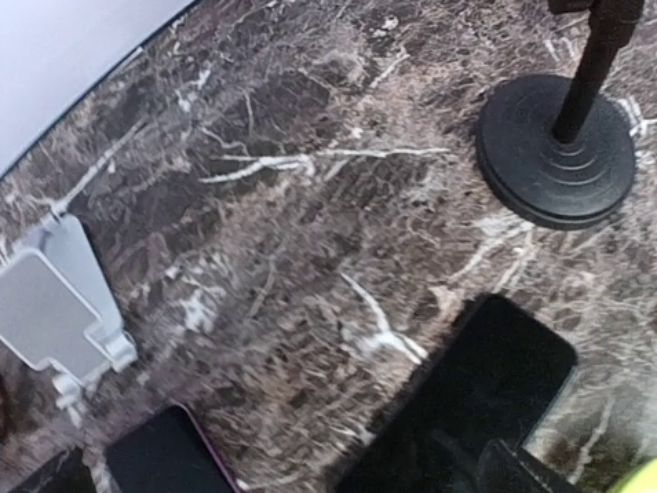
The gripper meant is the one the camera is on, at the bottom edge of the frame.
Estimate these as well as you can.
Q: In gripper terms, how much left/right and up/down until the tool tip points at the tall black phone stand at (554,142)? I need it in m.
A: 0.166 m right / 0.032 m up
Q: What distance along the pointing axis separates the jaws from the tall black phone stand? I need it in m.
A: approximately 0.191 m
Q: For the black clamp at (614,8), what's the left/right correction for the gripper? I need it in m.
A: 0.131 m right
Q: Before grasping, in my camera's picture, do I need to go up or down to point straight at the black clamp at (614,8)?
A: up
